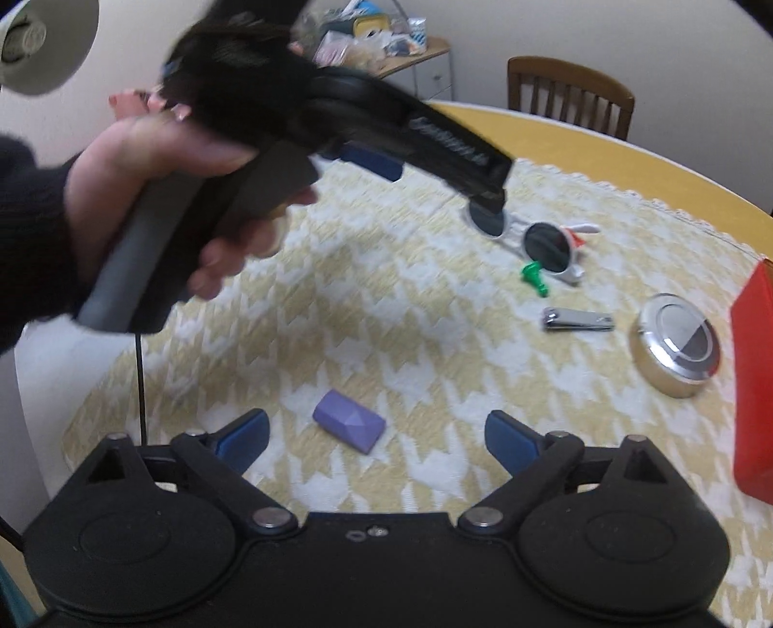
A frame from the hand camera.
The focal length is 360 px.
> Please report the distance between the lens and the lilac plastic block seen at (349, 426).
7.5 in
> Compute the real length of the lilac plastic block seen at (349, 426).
1.5 in
